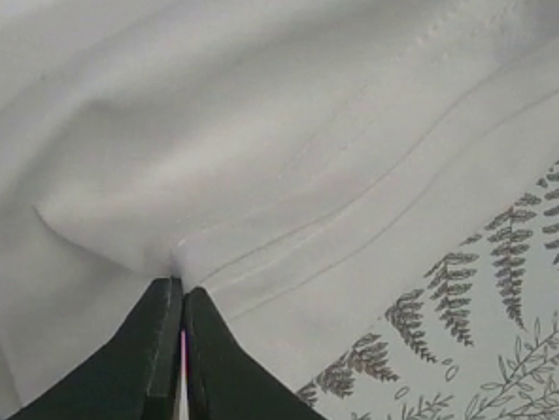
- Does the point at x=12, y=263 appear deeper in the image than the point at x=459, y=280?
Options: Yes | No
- No
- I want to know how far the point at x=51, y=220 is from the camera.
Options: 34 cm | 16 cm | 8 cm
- 16 cm
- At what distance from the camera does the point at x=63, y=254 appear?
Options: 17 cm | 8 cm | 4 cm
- 17 cm
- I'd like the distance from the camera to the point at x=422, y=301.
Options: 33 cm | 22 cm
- 22 cm
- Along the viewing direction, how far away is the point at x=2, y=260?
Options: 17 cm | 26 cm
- 17 cm
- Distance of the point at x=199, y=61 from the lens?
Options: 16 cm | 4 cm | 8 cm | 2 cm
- 16 cm
